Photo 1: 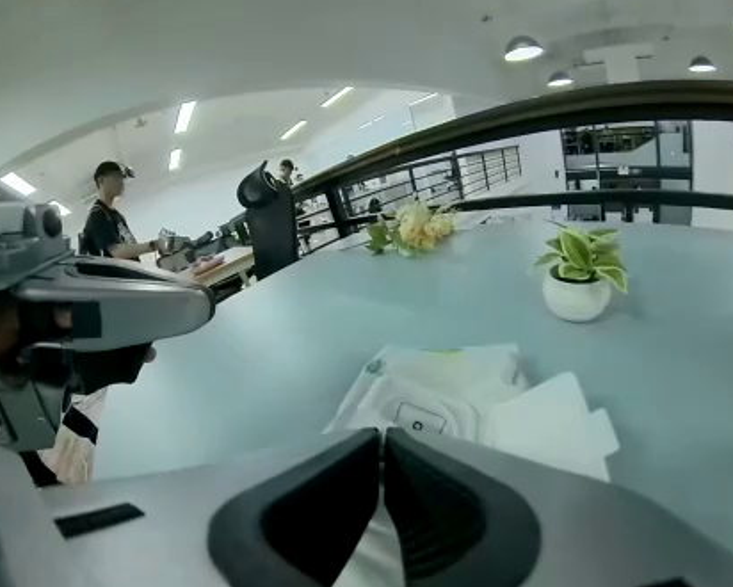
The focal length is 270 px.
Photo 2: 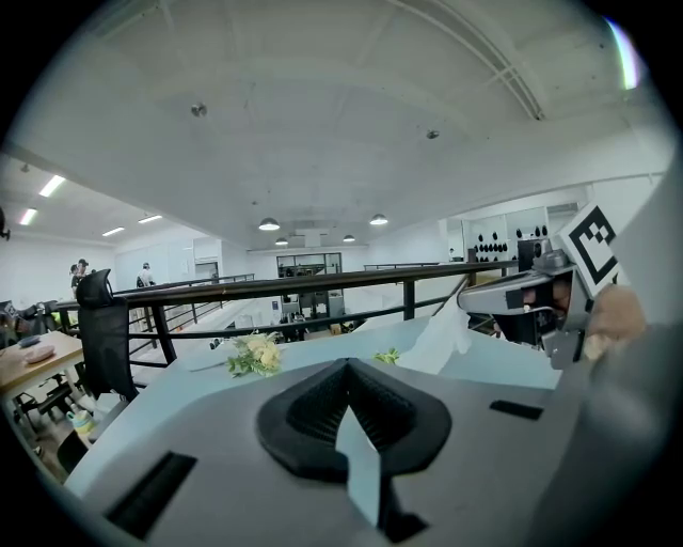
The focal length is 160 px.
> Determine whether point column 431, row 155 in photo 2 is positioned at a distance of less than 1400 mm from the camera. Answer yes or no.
no
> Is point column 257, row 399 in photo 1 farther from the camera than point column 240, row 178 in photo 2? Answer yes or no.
no
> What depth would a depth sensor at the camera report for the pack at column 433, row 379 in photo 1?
roughly 156 mm
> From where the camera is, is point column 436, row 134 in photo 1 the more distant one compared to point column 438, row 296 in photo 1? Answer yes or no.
yes
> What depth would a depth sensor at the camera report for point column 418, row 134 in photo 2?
roughly 2268 mm
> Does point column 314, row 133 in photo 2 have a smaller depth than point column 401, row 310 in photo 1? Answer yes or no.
no
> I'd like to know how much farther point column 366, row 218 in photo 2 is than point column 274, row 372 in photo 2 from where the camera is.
roughly 5885 mm
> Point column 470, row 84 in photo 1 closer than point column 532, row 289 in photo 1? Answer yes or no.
no
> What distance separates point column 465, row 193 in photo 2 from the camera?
roughly 2874 mm
